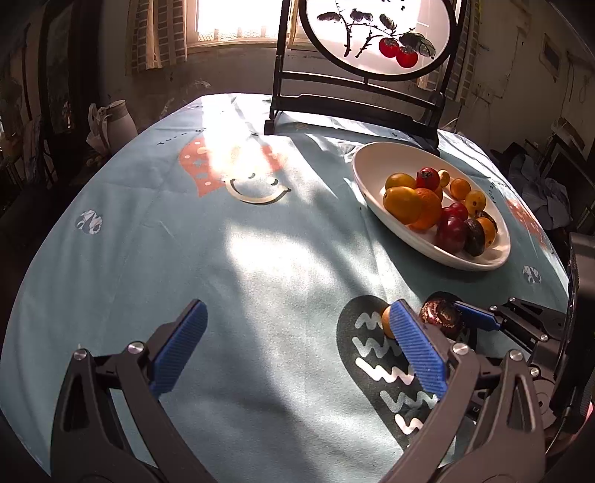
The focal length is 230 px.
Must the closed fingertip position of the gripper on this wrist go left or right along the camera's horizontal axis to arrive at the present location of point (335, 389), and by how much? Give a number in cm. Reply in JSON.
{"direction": "right", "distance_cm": 2.7}

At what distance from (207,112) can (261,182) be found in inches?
12.11

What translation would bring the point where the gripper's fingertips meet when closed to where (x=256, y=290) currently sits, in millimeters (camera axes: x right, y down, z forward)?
(-33, 9, 46)

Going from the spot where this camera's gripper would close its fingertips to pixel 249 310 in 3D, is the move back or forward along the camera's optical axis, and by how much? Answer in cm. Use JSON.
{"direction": "forward", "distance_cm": 3.4}

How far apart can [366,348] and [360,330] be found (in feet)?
0.051

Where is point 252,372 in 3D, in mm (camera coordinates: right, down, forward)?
(-31, 93, 133)

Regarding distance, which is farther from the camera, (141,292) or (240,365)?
(141,292)

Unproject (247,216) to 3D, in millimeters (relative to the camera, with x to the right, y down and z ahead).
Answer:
(-51, -19, 229)

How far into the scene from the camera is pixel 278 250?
0.672 ft

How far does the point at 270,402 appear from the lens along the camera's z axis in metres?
0.120

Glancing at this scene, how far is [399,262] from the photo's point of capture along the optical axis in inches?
8.30

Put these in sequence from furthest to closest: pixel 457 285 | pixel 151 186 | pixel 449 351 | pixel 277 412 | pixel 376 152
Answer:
pixel 376 152 → pixel 151 186 → pixel 457 285 → pixel 277 412 → pixel 449 351

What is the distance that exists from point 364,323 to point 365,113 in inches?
16.27

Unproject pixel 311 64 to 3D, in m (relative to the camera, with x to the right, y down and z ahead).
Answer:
(0.062, -0.759, 0.799)

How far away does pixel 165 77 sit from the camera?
0.790 metres

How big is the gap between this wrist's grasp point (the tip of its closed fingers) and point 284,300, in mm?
47

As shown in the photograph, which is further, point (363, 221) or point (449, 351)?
point (363, 221)

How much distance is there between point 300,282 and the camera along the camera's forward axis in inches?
7.32

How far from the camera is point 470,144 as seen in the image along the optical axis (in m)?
0.519

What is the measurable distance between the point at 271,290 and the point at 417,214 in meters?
0.154

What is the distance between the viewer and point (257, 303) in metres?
0.169

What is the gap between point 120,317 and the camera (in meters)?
0.137

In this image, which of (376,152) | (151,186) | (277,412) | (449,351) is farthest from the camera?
(376,152)

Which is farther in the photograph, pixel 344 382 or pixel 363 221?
pixel 363 221

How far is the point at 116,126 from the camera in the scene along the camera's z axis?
57.5cm

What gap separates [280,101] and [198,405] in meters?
0.477

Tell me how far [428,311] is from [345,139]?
0.321 metres
